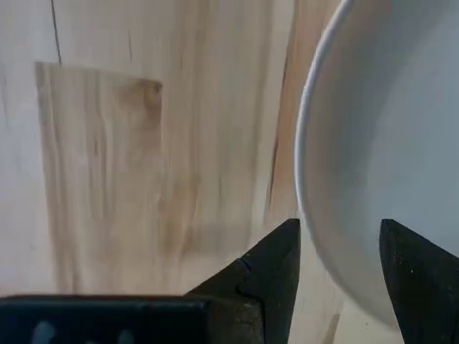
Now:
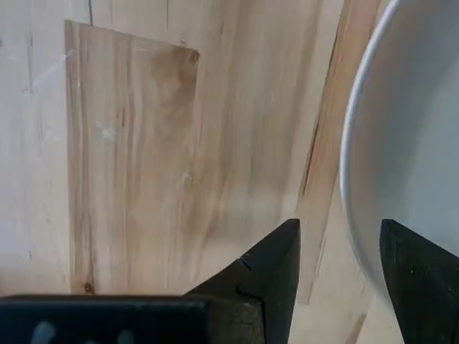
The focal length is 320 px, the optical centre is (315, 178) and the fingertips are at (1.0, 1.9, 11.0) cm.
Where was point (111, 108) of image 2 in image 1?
[84, 138]
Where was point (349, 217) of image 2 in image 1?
[311, 226]
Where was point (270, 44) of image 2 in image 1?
[227, 70]
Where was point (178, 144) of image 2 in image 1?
[150, 166]
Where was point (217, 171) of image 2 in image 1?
[188, 190]
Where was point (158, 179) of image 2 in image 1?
[133, 200]
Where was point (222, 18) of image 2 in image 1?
[181, 49]
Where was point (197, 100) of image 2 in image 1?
[163, 126]
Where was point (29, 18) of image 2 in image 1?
[2, 62]
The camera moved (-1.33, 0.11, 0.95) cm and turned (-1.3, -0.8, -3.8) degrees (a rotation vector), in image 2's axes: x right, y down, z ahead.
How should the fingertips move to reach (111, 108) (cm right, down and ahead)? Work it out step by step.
In image 1: (84, 138)
Lens distortion: small
With the camera's turn undone = (84, 138) rotated by (1.3, 0.8, 3.8) degrees = (93, 116)
Parallax in x = 93 - 111 = -18 px
Pixels from centre = 93 - 315 = -222 px
Depth = (focal length · move right - pixels from centre · move ahead) / parallax = (320 · (-1.33) - (-222) · 0.95) / (-18) = (-425.6 - (-210.9)) / (-18) = -214.7 / (-18) = 11.9 cm
Right of the camera = (x - centre x) · depth / focal length = (111 - 315) · 11.9 / 320 = -7.6 cm
Down from the camera = (y - centre y) · depth / focal length = (108 - 178) · 11.9 / 320 = -2.6 cm
Offset = (right, down, depth) - fingertips = (-7.6, -2.6, 11.9) - (1.0, 1.9, 11.0) = (-8.6, -4.5, 0.9) cm
Is that point where the fingertips would close? no
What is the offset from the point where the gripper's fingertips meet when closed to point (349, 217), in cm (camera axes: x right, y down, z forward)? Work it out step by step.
In image 1: (311, 226)
Lens distortion: small
With the camera's turn undone = (311, 226) rotated by (1.3, 0.8, 3.8) degrees = (313, 218)
Parallax in x = 313 - 349 = -36 px
Pixels from centre = 313 - 315 = -2 px
Depth = (focal length · move right - pixels from centre · move ahead) / parallax = (320 · (-1.33) - (-2) · 0.95) / (-36) = (-425.6 - (-1.9)) / (-36) = -423.7 / (-36) = 11.8 cm
Right of the camera = (x - centre x) · depth / focal length = (349 - 315) · 11.8 / 320 = 1.3 cm
Down from the camera = (y - centre y) · depth / focal length = (217 - 178) · 11.8 / 320 = 1.4 cm
Offset = (right, down, depth) - fingertips = (1.3, 1.4, 11.8) - (1.0, 1.9, 11.0) = (0.3, -0.5, 0.8) cm
Is that point where the fingertips would close? maybe
